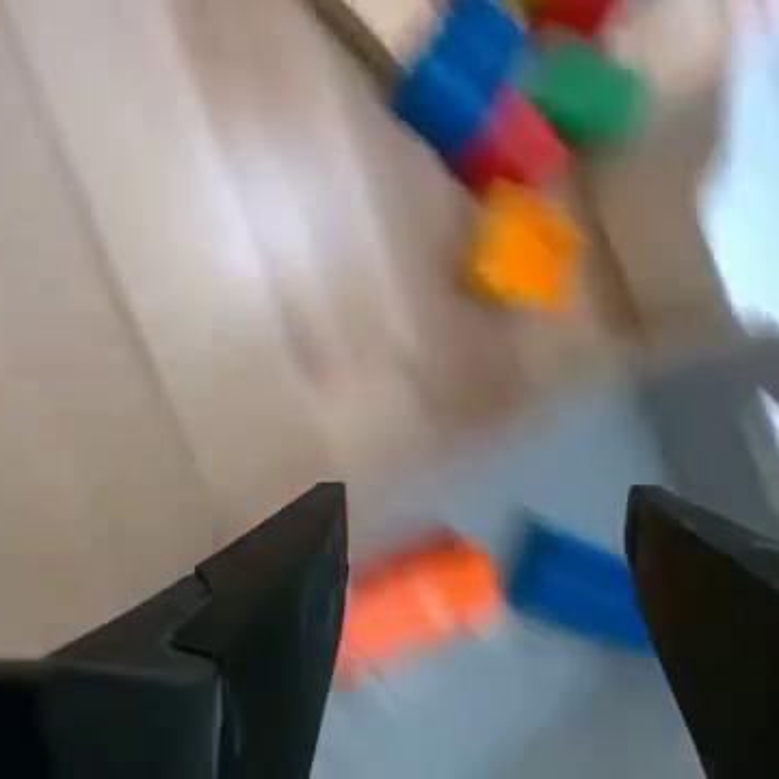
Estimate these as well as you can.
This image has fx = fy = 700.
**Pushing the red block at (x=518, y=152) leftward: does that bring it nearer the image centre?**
Yes.

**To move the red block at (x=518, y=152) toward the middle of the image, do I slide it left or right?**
Left.

